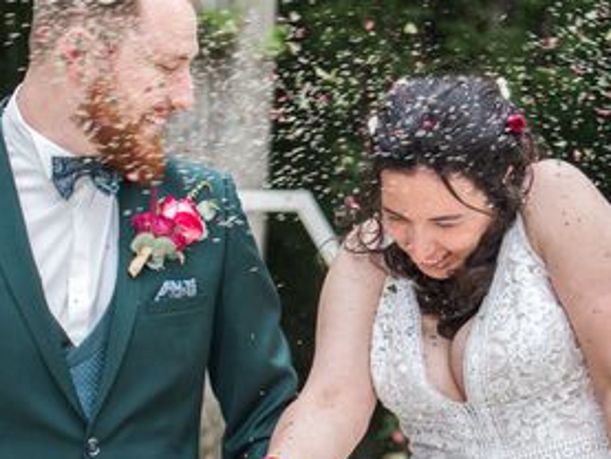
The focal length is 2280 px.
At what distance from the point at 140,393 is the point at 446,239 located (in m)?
0.59

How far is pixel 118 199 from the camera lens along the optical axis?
3.39 m

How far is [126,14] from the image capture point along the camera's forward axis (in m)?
3.28

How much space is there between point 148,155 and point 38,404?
1.32 ft

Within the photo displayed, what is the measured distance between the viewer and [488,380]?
145 inches

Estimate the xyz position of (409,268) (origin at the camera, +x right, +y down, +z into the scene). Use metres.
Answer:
(0.17, 0.06, 3.80)

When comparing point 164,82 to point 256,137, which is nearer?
point 164,82

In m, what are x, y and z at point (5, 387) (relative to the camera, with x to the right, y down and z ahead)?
(-0.43, 0.22, 3.23)

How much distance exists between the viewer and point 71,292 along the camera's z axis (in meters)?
3.32

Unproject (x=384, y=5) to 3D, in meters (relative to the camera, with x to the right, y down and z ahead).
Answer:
(0.36, -1.01, 10.29)

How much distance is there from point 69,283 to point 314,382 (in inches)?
23.2

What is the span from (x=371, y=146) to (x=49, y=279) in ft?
1.92

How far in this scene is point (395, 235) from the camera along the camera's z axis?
142 inches

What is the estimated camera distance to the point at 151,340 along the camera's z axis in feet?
10.8

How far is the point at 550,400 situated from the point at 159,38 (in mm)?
941

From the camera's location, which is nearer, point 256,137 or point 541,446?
point 541,446

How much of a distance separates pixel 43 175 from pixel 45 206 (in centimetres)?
5

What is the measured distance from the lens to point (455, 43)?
11.1 metres

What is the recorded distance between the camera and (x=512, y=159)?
3.61 m

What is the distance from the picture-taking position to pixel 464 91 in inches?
144

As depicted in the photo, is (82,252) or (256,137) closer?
(82,252)
